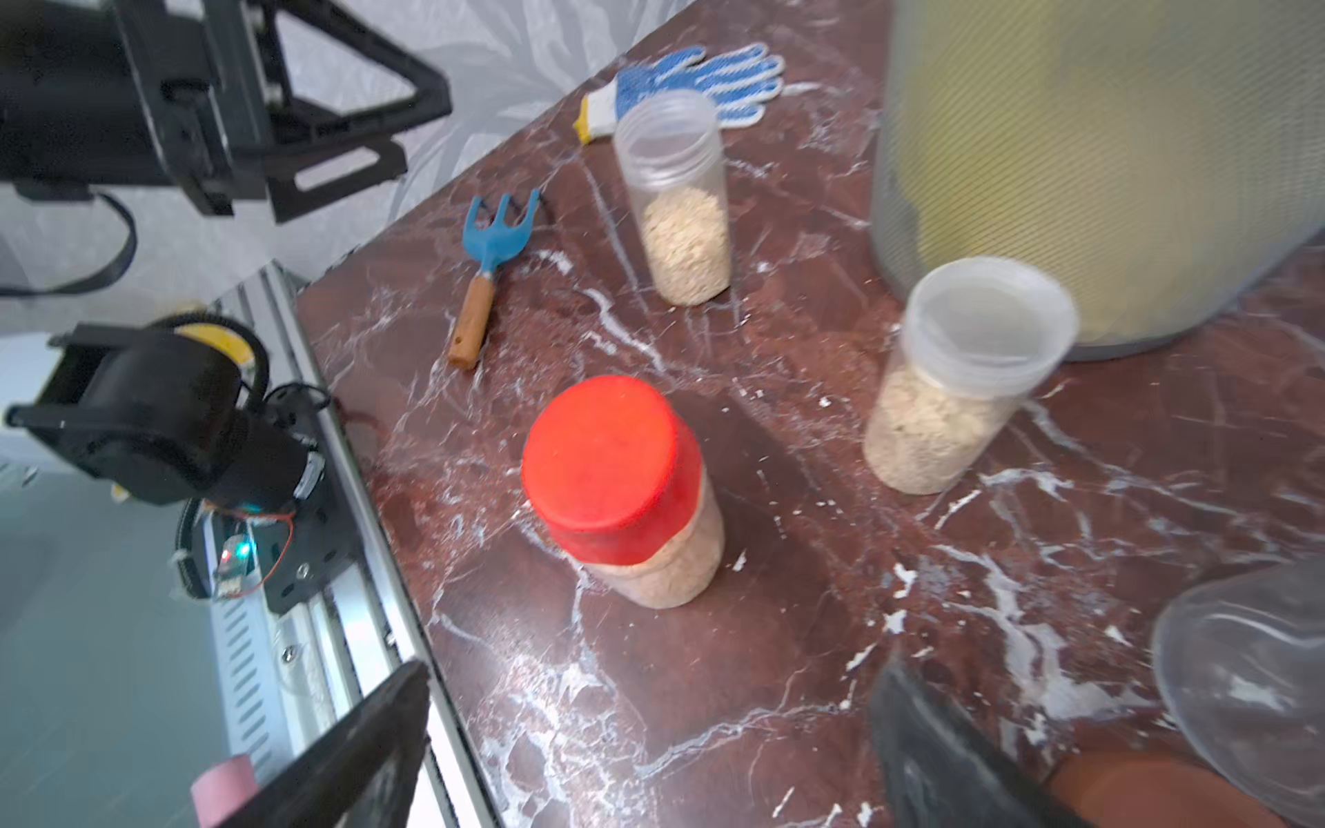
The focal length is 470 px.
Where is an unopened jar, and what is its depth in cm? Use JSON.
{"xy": [618, 490], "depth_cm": 17.0}
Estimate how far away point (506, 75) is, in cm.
59.1
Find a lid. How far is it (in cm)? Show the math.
Pixel: (991, 314)
Opposite edges: (945, 388), (1027, 264)
Size in the image = √((1027 - 945)² + (388 - 264)²) = 149 px
Real size ≈ 5.7 cm
Depth = focal length × real size / size in the image = 470 × 5.7 / 149 = 18.0 cm
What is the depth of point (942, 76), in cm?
21.2
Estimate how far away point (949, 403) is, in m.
0.192
